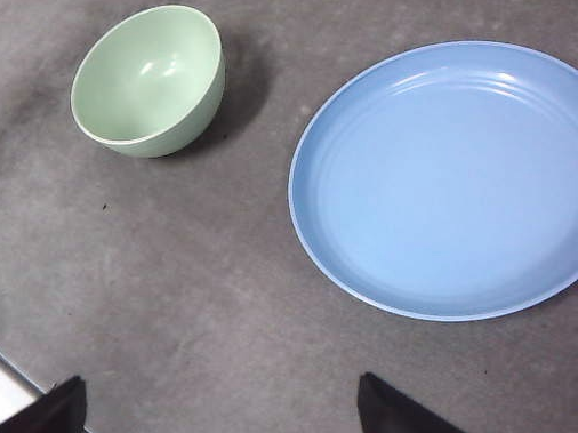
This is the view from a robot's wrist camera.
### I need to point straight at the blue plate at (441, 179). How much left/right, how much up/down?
14.9 centimeters right and 0.1 centimeters up

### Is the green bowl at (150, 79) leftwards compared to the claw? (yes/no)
yes

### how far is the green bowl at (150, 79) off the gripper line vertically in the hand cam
6.2 centimeters up

